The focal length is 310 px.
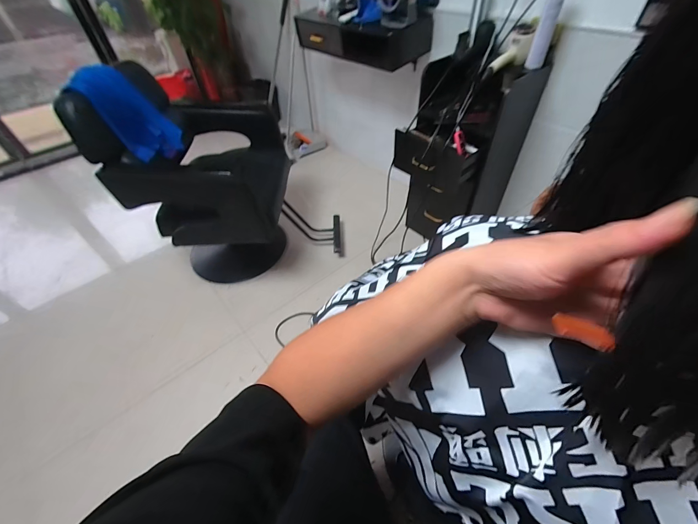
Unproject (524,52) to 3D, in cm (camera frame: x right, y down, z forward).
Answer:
(57.1, -68.3, 100.4)

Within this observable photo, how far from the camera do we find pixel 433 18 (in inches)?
49.63

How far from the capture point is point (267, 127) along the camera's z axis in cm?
141.5

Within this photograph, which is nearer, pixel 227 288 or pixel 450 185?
pixel 450 185

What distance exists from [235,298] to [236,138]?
0.769m

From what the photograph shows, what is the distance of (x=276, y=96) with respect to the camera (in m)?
2.384

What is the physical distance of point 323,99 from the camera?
2.100m

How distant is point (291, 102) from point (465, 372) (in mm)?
2272

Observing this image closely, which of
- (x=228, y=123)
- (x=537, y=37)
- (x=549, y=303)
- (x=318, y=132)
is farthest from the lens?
(x=318, y=132)

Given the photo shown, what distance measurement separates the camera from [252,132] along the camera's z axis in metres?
1.432

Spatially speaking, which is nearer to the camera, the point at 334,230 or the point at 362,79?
the point at 334,230

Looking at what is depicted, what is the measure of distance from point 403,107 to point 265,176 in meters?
1.383

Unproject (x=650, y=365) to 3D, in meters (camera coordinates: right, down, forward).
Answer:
(0.149, 0.051, 0.152)

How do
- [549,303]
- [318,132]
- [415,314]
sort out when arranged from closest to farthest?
[549,303]
[415,314]
[318,132]

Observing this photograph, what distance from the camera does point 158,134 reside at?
1.164 meters

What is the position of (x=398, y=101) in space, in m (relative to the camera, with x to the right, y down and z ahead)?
(0.340, -1.106, 2.117)

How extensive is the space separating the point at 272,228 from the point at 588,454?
3.876ft

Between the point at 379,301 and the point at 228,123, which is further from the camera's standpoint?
the point at 228,123

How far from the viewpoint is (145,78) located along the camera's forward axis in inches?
47.40

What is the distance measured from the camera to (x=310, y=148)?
2222mm

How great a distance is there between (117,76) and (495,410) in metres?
1.422

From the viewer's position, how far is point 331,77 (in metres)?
2.018

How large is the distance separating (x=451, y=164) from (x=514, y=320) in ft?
3.474
